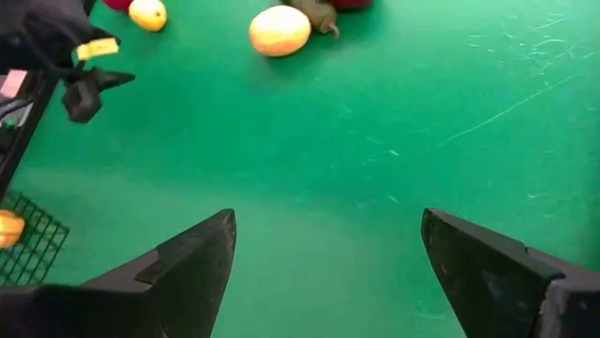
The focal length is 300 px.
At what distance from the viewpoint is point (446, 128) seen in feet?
1.061

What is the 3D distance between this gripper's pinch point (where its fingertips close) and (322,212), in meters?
0.238

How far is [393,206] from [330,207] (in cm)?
6.8

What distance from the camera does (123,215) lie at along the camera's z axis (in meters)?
0.445

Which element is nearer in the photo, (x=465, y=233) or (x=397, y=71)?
(x=465, y=233)

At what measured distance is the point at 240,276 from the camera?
358 millimetres

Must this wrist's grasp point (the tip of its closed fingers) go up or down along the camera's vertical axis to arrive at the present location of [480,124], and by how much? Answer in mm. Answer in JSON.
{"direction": "up", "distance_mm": 66}

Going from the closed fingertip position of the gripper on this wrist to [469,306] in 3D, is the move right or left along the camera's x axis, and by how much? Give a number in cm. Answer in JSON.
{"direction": "right", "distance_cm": 3.4}

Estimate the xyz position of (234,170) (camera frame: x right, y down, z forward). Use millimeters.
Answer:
(-94, 1, 399)

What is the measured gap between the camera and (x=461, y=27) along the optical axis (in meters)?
0.346

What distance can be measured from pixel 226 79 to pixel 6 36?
23.5 cm

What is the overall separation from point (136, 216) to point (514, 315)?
47.1cm

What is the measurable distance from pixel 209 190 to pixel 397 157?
24.3 cm

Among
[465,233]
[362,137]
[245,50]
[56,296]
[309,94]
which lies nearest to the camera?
[56,296]

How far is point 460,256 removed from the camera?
0.277 feet

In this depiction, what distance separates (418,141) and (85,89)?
0.400 m

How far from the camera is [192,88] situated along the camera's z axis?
464 millimetres

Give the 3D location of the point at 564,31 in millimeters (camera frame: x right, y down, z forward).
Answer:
(264, -141, 308)

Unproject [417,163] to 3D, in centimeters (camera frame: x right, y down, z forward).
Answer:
(11.9, -0.6, 32.4)

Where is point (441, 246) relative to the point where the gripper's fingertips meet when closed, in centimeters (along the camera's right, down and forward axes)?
(3.1, 0.5, -1.5)

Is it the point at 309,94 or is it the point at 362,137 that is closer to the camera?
the point at 362,137

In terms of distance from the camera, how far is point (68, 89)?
369mm

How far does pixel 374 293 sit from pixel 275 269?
11.2 cm

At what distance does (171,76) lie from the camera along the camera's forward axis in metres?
0.487

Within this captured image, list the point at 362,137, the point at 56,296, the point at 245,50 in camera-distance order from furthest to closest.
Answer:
1. the point at 245,50
2. the point at 362,137
3. the point at 56,296

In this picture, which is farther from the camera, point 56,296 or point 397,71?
point 397,71

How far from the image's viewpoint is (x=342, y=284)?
318 mm
